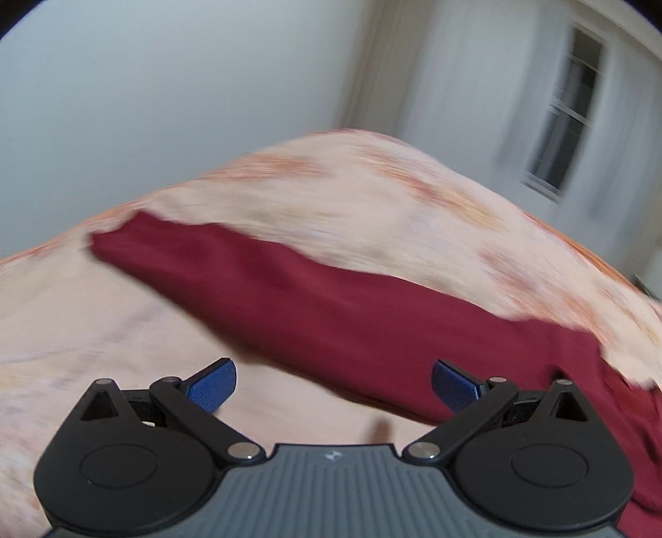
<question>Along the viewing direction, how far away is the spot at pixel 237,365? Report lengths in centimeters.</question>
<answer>17.2</answer>
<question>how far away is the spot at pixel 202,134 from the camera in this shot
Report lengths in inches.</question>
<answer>48.2</answer>
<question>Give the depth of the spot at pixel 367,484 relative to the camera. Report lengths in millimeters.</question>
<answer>50</answer>
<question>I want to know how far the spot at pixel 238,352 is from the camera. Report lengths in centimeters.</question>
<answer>17.9</answer>
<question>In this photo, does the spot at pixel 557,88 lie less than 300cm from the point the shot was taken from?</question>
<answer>yep</answer>
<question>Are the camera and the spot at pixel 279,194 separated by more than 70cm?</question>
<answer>nope</answer>
